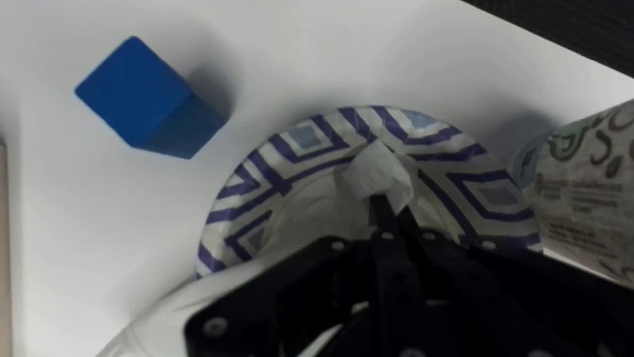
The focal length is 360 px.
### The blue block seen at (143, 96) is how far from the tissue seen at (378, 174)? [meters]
0.102 m.

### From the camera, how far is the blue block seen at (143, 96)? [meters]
0.127 m.

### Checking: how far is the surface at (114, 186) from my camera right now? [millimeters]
192 mm.

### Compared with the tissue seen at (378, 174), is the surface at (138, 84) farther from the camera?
No.

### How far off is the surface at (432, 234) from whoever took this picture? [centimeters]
12.9 cm.

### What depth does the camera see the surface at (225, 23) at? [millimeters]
194 mm.

